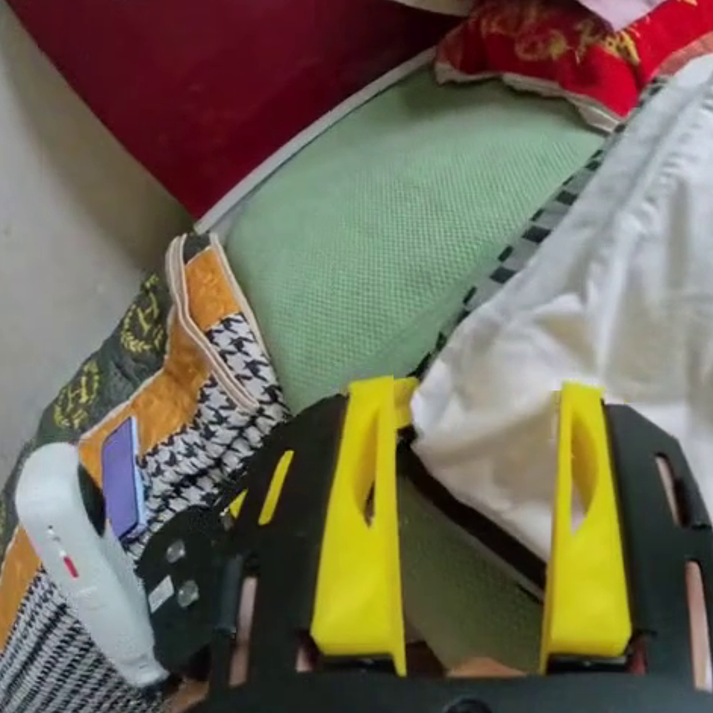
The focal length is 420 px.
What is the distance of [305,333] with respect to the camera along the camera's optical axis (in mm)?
478

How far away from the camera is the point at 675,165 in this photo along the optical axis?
17.3 cm

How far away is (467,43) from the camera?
0.567m

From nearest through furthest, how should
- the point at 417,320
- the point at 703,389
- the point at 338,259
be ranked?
the point at 703,389
the point at 417,320
the point at 338,259

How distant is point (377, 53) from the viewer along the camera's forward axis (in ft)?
1.991

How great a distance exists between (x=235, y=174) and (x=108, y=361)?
379mm

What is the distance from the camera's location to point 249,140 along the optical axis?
0.636 meters

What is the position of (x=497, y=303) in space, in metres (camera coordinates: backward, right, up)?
(-0.207, 0.070, 0.028)

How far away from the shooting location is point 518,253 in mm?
235

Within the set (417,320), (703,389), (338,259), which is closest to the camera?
(703,389)

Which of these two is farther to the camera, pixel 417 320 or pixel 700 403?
pixel 417 320

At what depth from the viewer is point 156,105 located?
1.823 feet

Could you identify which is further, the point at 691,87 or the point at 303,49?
the point at 303,49

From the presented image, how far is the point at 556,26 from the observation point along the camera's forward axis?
1.444 feet

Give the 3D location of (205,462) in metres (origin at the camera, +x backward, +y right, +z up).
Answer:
(-0.500, -0.187, -0.120)

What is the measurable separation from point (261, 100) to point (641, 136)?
579mm

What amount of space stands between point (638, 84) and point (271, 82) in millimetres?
518

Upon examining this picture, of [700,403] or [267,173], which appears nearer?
[700,403]

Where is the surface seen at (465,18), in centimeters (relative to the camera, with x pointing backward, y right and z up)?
(-59.0, 13.9, 58.1)

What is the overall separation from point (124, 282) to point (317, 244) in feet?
1.609

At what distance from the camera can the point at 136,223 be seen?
74.9 cm

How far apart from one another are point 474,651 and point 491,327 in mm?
248

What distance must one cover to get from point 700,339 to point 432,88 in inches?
25.40
